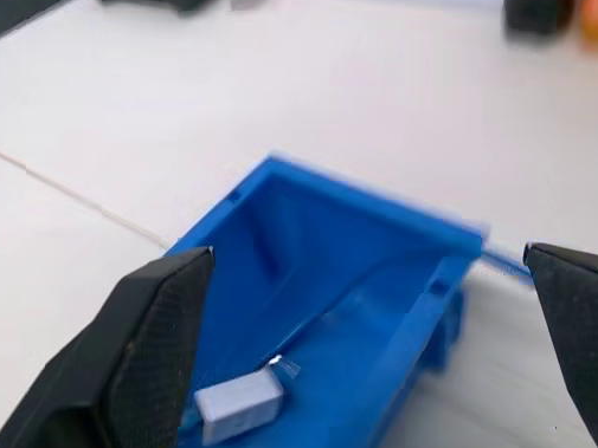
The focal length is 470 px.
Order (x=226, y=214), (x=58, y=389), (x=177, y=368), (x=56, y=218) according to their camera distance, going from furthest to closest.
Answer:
(x=56, y=218) > (x=226, y=214) > (x=177, y=368) > (x=58, y=389)

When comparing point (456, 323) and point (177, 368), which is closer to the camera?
point (177, 368)

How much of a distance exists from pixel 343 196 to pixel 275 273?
0.071 meters

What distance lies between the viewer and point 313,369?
0.814 ft

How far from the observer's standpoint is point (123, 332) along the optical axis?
6.7 centimetres

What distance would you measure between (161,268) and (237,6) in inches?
24.57

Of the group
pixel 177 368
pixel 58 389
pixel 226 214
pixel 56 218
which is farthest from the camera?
pixel 56 218

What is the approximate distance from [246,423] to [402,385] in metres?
0.092

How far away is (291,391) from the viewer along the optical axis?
0.242 meters

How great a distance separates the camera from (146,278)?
0.079 meters

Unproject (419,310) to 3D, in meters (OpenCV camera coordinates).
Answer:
(0.048, 0.034, 0.184)

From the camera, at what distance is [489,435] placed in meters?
0.210

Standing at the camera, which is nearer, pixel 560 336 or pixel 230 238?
pixel 560 336

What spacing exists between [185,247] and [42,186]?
28.5cm

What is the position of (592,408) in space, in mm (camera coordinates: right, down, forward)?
(50, 32, 77)

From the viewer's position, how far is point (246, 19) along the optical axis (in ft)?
1.953

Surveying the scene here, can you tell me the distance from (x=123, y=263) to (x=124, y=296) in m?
0.289

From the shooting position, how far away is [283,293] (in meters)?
0.277

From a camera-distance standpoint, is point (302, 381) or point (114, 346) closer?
point (114, 346)

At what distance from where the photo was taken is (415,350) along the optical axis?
0.570 feet

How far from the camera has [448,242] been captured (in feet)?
0.654

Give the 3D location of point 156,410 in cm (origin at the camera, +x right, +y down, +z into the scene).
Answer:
(-2.2, 2.9, 7.2)

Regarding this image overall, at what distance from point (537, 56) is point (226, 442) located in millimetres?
417
